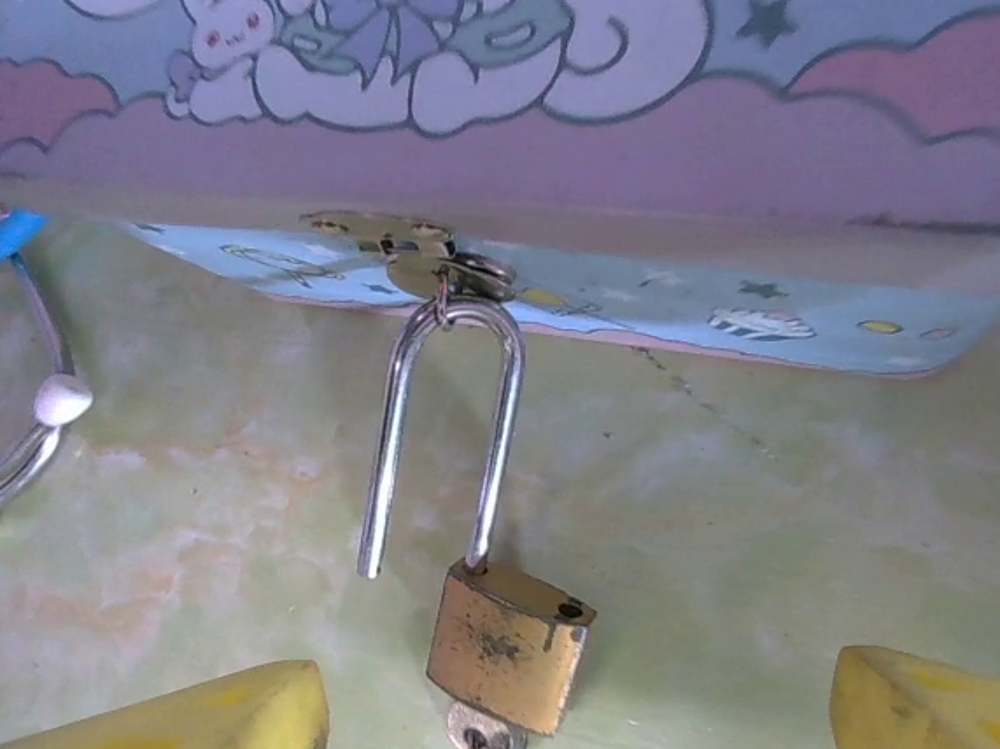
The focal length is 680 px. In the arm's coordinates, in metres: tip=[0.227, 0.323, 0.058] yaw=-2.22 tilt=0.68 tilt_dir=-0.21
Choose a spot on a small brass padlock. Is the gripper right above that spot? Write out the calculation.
Small brass padlock: at (508, 648)
Spot straight below the gripper: (655, 637)
Error right in the picture ≈ -0.024 m
Error up in the picture ≈ 0.000 m
Picture right, in the arm's axes = (cos(yaw), sin(yaw)) = (cos(-2.22), sin(-2.22)) = (-0.605, -0.797)
Picture up, in the arm's axes = (-sin(yaw), cos(yaw)) = (0.797, -0.605)
Move = error right × picture right + error up × picture up = -0.024 × (-0.605, -0.797) + 0.000 × (0.797, -0.605) = (0.015, 0.019) m
Goal = tip + move = (0.227, 0.323) + (0.015, 0.019) = (0.242, 0.342) m
Length of the move = √(0.015² + 0.019²) = 0.024 m
Lined up (within 0.02 m)? 0.024 ≥ 0.02, so no
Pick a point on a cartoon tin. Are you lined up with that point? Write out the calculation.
Cartoon tin: at (578, 158)
Spot straight below the gripper: (655, 637)
Error right in the picture ≈ 0.011 m, ignoring height (the point only appears left of the landing spot because of the viewpoint)
Error up in the picture ≈ 0.061 m
Picture right, in the arm's axes = (cos(yaw), sin(yaw)) = (cos(-2.22), sin(-2.22)) = (-0.605, -0.797)
Picture up, in the arm's axes = (-sin(yaw), cos(yaw)) = (0.797, -0.605)
Move = error right × picture right + error up × picture up = 0.011 × (-0.605, -0.797) + 0.061 × (0.797, -0.605) = (0.042, -0.046) m
Goal = tip + move = (0.227, 0.323) + (0.042, -0.046) = (0.269, 0.277) m
Length of the move = √(0.042² + (-0.046)²) = 0.062 m
Lined up (within 0.02 m)? 0.062 ≥ 0.02, so no
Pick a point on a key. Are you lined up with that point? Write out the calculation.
Key: at (482, 735)
Spot straight below the gripper: (655, 637)
Error right in the picture ≈ -0.038 m
Error up in the picture ≈ -0.021 m
Picture right, in the arm's axes = (cos(yaw), sin(yaw)) = (cos(-2.22), sin(-2.22)) = (-0.605, -0.797)
Picture up, in the arm's axes = (-sin(yaw), cos(yaw)) = (0.797, -0.605)
Move = error right × picture right + error up × picture up = -0.038 × (-0.605, -0.797) + (-0.021) × (0.797, -0.605) = (0.006, 0.043) m
Goal = tip + move = (0.227, 0.323) + (0.006, 0.043) = (0.233, 0.366) m
Length of the move = √(0.006² + 0.043²) = 0.043 m
Lined up (within 0.02 m)? 0.043 ≥ 0.02, so no
